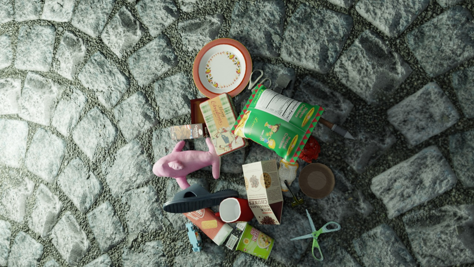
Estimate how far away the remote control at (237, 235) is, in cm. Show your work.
Edge pixels: (242, 221), (229, 249)
Physical span parallel to the image plane: about 10.5 cm
Span in pixels = sqrt((242 - 229)^2 + (249 - 221)^2) = 31 px
Focal length: about 340 px
Distance from the camera = focal length * physical span / span in pixels = 340 * 10.5 / 31 = 115.2 cm
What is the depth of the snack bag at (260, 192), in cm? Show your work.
Edge pixels: (258, 161), (270, 224)
Physical span parallel to the image plane: about 21.3 cm
Span in pixels = sqrt((270 - 258)^2 + (224 - 161)^2) = 64 px
Distance from the camera = focal length * physical span / span in pixels = 340 * 21.3 / 64 = 113.2 cm
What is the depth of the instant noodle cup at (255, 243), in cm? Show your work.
Edge pixels: (241, 236), (271, 249)
Physical span parallel to the image plane: about 11.1 cm
Span in pixels = sqrt((271 - 241)^2 + (249 - 236)^2) = 33 px
Distance from the camera = focal length * physical span / span in pixels = 340 * 11.1 / 33 = 114.4 cm
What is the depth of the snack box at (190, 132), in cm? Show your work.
Edge pixels: (170, 135), (206, 131)
Physical span parallel to the image plane: about 13.2 cm
Span in pixels = sqrt((206 - 170)^2 + (135 - 131)^2) = 36 px
Distance from the camera = focal length * physical span / span in pixels = 340 * 13.2 / 36 = 124.7 cm
